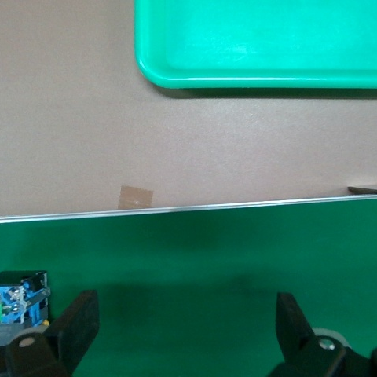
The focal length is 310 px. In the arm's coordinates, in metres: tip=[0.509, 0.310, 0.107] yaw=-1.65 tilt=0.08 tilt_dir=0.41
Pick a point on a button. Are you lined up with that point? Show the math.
Button: pixel (4, 306)
Where the gripper would land: (196, 274)
Error right in the picture ≈ -0.118 m
Error up in the picture ≈ -0.012 m
Picture right, in the arm's axes = (cos(yaw), sin(yaw)) = (cos(-1.65), sin(-1.65)) = (-0.079, -0.997)
Picture up, in the arm's axes = (-sin(yaw), cos(yaw)) = (0.997, -0.079)
Move = error right · picture right + error up · picture up = -0.118 · (-0.079, -0.997) + (-0.012) · (0.997, -0.079) = (-0.003, 0.119) m
New position = tip + move = (0.509, 0.310) + (-0.003, 0.119) = (0.506, 0.429) m
Distance to move = √((-0.003)² + 0.119²) = 0.119 m
Lined up (within 0.02 m)? 0.119 ≥ 0.02, so no
